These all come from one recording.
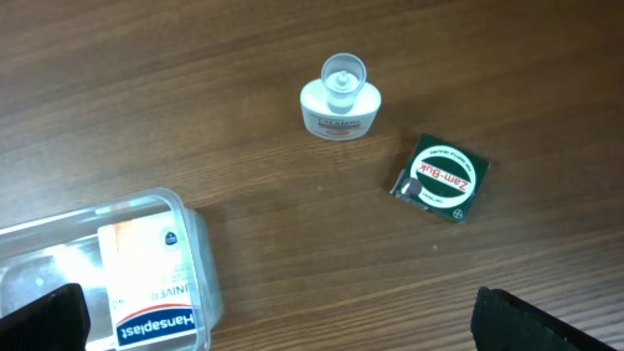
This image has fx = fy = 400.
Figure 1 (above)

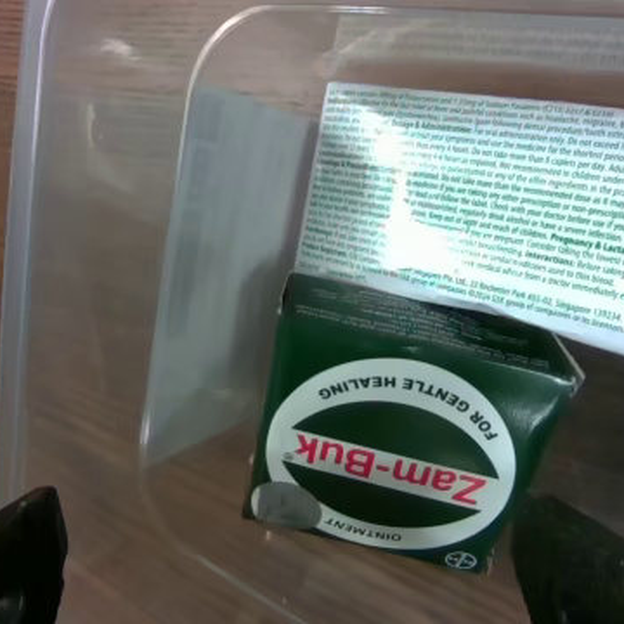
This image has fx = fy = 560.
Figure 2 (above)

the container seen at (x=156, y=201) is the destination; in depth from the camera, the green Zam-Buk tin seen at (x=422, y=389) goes farther
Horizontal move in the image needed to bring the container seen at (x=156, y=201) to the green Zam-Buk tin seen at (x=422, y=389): right.
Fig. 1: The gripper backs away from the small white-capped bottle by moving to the left.
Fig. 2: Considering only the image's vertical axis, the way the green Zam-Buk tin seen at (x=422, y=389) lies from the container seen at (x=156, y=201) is down.
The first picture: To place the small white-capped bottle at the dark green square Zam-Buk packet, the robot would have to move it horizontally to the right in the image.
